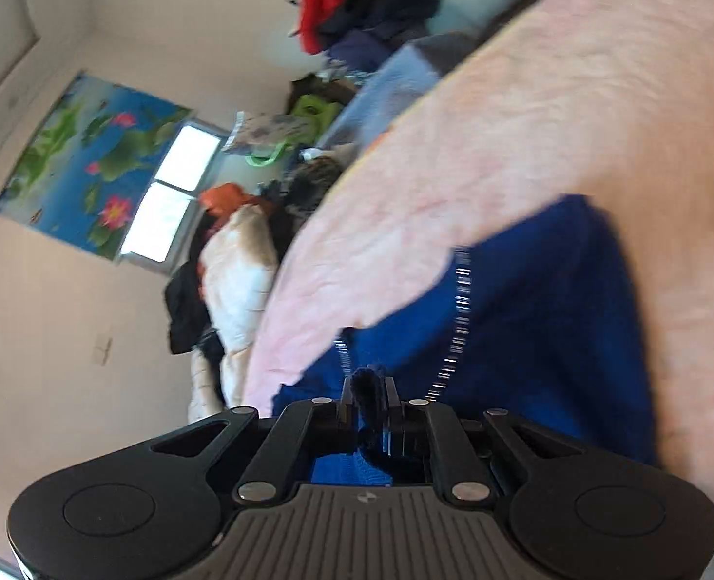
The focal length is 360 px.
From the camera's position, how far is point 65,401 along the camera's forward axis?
1.572 meters

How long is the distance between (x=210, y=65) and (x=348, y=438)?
10.011 ft

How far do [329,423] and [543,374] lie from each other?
0.388 feet

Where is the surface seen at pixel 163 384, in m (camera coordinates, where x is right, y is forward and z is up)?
(-1.170, 1.912, -0.559)

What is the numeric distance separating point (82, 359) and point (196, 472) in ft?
7.598

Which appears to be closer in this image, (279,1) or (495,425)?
(495,425)

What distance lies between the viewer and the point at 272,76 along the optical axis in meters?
2.361

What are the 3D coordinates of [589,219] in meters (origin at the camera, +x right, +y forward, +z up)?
(0.120, 0.157, 0.038)

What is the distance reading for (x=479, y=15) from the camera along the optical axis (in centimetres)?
109.0

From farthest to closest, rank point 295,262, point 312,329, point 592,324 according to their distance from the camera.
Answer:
1. point 295,262
2. point 312,329
3. point 592,324

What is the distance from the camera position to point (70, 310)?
168.0 centimetres

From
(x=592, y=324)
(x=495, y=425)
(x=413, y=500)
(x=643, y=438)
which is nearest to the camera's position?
(x=413, y=500)

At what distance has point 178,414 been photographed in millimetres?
1926

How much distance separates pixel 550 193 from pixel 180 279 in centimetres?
118.2

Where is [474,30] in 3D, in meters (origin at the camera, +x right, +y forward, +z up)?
(0.478, 1.167, 1.086)

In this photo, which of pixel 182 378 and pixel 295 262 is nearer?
pixel 295 262

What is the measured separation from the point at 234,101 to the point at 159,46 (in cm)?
87.6

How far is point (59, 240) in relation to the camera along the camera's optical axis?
5.508ft

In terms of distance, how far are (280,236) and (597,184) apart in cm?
72.9

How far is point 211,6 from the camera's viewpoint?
1727 mm

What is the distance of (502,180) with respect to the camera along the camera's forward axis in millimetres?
255

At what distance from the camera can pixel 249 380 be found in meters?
0.754
